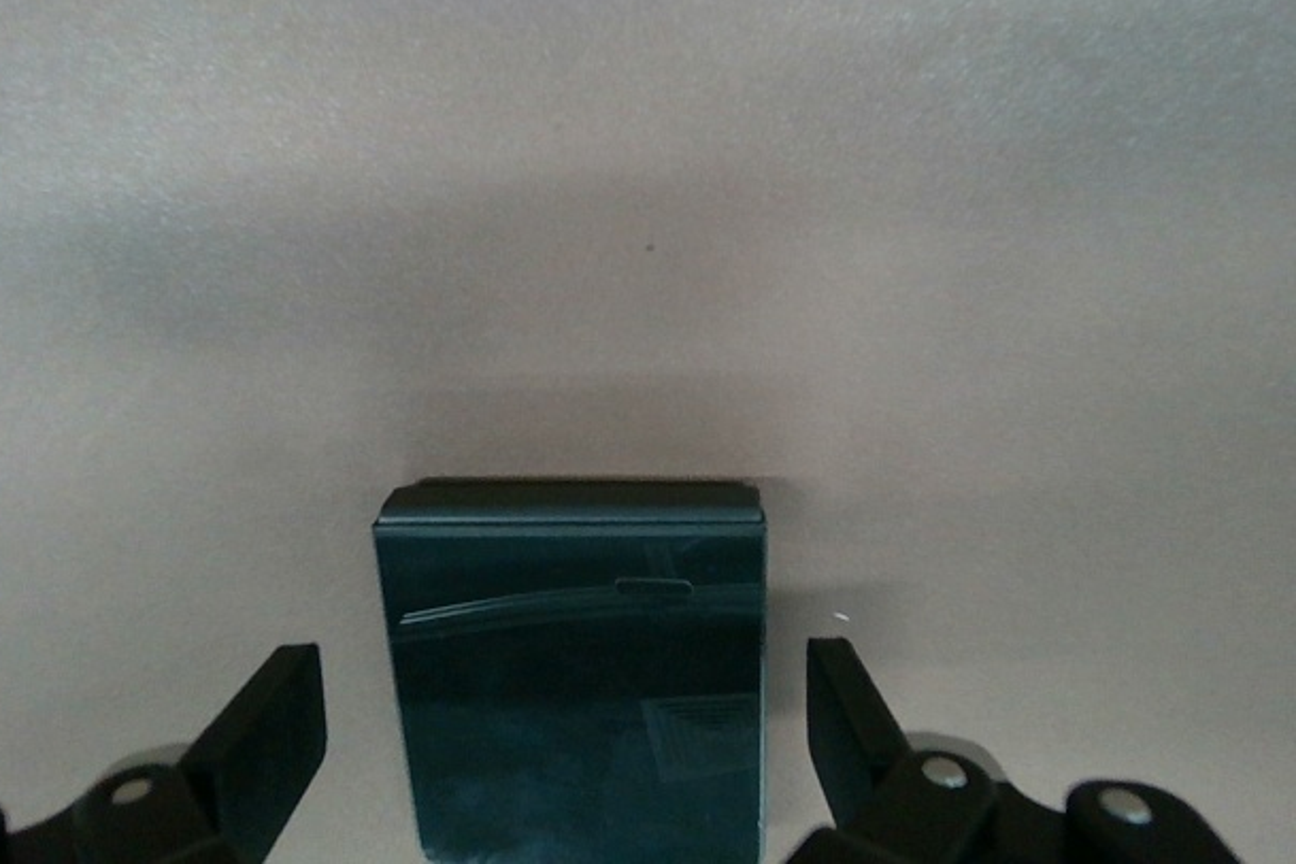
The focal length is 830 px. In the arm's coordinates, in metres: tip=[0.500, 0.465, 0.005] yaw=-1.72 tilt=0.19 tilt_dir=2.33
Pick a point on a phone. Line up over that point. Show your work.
Phone: at (573, 673)
Spot straight below the gripper: (565, 656)
Error right in the picture ≈ 0.004 m
Error up in the picture ≈ 0.004 m
Picture right, in the arm's axes = (cos(yaw), sin(yaw)) = (cos(-1.72), sin(-1.72)) = (-0.149, -0.989)
Picture up, in the arm's axes = (-sin(yaw), cos(yaw)) = (0.989, -0.149)
Move = error right × picture right + error up × picture up = 0.004 × (-0.149, -0.989) + 0.004 × (0.989, -0.149) = (0.003, -0.005) m
New position = tip + move = (0.500, 0.465) + (0.003, -0.005) = (0.503, 0.460) m
Distance to move = √(0.003² + (-0.005)²) = 0.006 m
Lined up to begin with (within 0.02 m)? 0.006 < 0.02, so yes
